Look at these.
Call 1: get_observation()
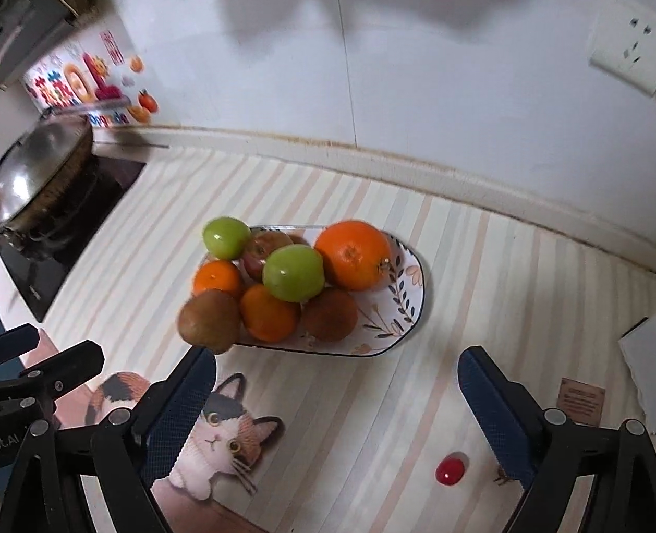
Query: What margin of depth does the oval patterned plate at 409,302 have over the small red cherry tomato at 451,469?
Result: 9.5 centimetres
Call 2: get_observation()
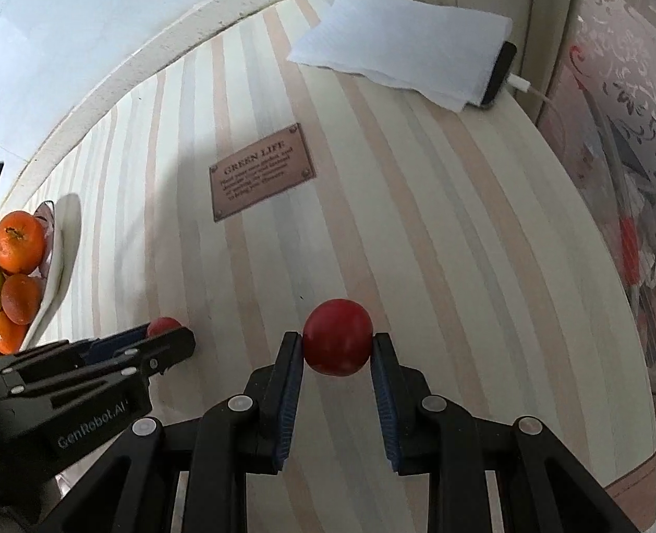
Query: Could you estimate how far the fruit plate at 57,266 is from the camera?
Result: 24.5 centimetres
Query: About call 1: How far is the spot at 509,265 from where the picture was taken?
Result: 36.6 centimetres
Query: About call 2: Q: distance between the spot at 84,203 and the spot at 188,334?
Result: 23.1 centimetres
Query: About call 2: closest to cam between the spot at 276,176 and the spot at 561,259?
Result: the spot at 561,259
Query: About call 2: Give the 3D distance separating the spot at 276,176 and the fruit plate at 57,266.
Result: 25.9 centimetres
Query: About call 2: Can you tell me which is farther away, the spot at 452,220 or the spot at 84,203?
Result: the spot at 84,203
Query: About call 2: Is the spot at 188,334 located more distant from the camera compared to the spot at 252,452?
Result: yes
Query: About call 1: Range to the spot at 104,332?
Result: 39.7 centimetres
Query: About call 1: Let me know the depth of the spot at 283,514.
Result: 25.9 centimetres
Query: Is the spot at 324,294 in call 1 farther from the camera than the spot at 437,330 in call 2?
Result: yes
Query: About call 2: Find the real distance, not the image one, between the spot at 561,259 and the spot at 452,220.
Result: 6.2 centimetres
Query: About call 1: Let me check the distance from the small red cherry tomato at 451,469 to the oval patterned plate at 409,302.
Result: 18.5 centimetres
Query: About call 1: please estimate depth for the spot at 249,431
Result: 31.1 centimetres
